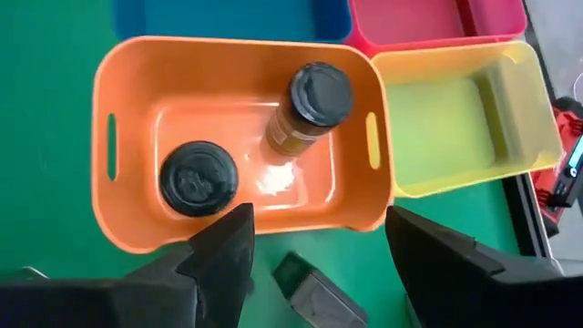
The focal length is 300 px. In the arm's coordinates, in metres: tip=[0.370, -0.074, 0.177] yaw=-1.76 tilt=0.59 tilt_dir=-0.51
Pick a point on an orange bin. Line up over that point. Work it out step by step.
Orange bin: at (123, 210)
Going straight down, the gripper lands at: (271, 221)
Offset right in the picture ≈ -0.107 m
Offset up in the picture ≈ 0.007 m
Picture right, in the arm's axes = (cos(yaw), sin(yaw)) = (cos(-1.76), sin(-1.76)) = (-0.188, -0.982)
Picture up, in the arm's axes = (-sin(yaw), cos(yaw)) = (0.982, -0.188)
Move = offset right × picture right + offset up × picture up = -0.107 × (-0.188, -0.982) + 0.007 × (0.982, -0.188) = (0.027, 0.104) m
Target = tip + move = (0.370, -0.074) + (0.027, 0.104) = (0.397, 0.030) m
Distance to move = √(0.027² + 0.104²) = 0.107 m
Lined up to begin with (within 0.02 m)? 0.107 ≥ 0.02, so no
